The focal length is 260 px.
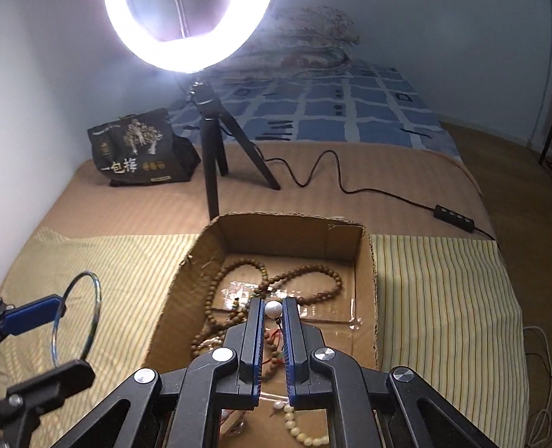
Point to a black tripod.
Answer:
[212,163]

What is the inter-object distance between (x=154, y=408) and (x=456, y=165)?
0.557 meters

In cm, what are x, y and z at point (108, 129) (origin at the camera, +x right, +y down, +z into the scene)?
(-32.8, -19.3, 39.9)

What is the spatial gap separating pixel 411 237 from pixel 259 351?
0.285 m

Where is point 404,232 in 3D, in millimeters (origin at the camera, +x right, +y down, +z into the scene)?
(170, 10, 307)

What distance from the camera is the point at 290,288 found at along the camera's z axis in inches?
10.36

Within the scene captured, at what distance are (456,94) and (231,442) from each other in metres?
1.789

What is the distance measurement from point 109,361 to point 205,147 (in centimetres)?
29.8

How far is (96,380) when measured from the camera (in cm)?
20.2

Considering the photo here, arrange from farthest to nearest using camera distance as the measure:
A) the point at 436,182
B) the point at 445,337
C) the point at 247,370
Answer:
the point at 436,182 > the point at 445,337 > the point at 247,370

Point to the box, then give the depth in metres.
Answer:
(286,237), 0.277 metres

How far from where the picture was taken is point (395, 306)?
235 millimetres

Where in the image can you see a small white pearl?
(273, 308)

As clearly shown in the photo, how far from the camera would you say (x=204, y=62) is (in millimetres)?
234

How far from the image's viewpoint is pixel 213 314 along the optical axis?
0.250m

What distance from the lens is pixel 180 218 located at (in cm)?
38.1

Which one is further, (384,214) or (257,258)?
(384,214)

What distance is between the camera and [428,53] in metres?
1.006

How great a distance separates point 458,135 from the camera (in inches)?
45.84

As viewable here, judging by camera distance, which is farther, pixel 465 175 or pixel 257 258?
pixel 465 175
